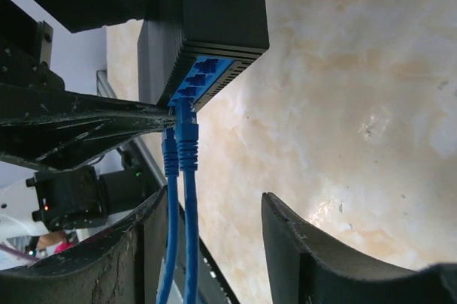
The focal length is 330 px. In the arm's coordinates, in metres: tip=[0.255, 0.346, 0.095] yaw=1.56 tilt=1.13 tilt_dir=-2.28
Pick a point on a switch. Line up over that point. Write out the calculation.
Switch: pixel (219, 11)
Going straight down, the gripper lands at: (334, 173)
Error right in the image ≈ 0.028 m (measured in the arm's xy plane; from this camera angle, the point appears left of the landing spot)
Error up in the image ≈ 0.074 m
Image right, in the arm's axes = (cos(yaw), sin(yaw)) = (cos(1.56), sin(1.56)) = (0.011, 1.000)
Image up, in the arm's axes = (-sin(yaw), cos(yaw)) = (-1.000, 0.011)
Move = error right × image right + error up × image up = 0.028 × (0.011, 1.000) + 0.074 × (-1.000, 0.011) = (-0.074, 0.029) m
Goal = tip + move = (0.255, 0.346) + (-0.074, 0.029) = (0.181, 0.375) m
Length of the move = √((-0.074)² + 0.029²) = 0.079 m
Lined up before the move (within 0.02 m)? 0.079 ≥ 0.02, so no
